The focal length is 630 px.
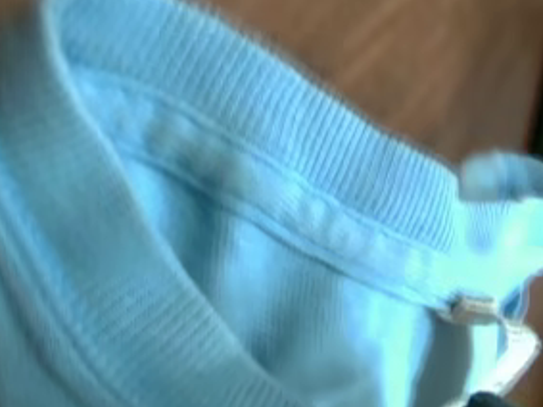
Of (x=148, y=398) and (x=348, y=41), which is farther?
(x=348, y=41)

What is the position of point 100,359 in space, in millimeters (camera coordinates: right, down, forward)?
(-23, 21, 83)

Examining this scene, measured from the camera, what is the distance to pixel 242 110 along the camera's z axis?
3.89 inches

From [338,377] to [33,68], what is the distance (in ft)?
0.22

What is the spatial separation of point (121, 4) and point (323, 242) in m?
0.05

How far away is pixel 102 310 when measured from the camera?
8.3 centimetres

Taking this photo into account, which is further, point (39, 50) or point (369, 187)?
point (369, 187)

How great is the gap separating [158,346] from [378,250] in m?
0.04

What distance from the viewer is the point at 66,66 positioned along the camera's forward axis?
81 millimetres

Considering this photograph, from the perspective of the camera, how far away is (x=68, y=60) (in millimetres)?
87

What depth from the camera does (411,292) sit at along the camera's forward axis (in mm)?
115

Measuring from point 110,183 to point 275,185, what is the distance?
30 millimetres

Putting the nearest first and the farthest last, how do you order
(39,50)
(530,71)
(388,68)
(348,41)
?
(39,50), (348,41), (388,68), (530,71)

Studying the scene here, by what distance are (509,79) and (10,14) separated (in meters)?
0.26

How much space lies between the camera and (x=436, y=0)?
0.721ft

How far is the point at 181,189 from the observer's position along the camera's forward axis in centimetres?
9.9

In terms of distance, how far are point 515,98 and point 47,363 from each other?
0.28 m

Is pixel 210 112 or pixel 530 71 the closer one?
pixel 210 112

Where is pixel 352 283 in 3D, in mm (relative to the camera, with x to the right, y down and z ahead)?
(14, 14, 110)

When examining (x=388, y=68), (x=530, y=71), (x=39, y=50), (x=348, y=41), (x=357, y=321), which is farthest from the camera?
(x=530, y=71)

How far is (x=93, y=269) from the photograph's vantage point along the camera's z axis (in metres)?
0.08

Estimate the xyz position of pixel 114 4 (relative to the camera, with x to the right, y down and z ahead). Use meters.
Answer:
(-0.023, -0.029, 0.089)

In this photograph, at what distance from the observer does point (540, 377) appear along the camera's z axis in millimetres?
434
